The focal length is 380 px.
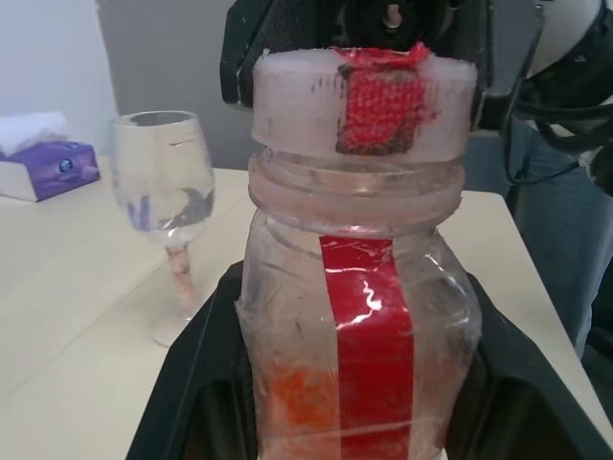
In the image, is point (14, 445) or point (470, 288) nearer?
point (470, 288)

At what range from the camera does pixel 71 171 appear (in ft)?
1.911

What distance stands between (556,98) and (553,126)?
15 millimetres

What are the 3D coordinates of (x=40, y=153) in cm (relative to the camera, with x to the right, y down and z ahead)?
(-39.2, -11.5, 55.2)

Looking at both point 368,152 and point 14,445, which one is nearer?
point 368,152

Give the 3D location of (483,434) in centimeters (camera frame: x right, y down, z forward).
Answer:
(2.9, 3.4, 6.2)

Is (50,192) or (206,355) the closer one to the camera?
(206,355)

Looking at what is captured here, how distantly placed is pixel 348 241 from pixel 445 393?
0.100 ft

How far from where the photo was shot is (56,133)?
59.8cm

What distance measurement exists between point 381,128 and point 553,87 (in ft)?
0.684

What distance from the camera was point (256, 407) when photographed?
6.5 centimetres

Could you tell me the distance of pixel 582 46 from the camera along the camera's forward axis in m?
0.195

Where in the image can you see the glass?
(170, 216)

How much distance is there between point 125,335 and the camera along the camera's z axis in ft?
1.007

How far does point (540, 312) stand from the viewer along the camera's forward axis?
1.061ft

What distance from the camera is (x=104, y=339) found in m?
0.302

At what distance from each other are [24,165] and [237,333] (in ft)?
2.003

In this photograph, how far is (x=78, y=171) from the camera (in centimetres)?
59.2
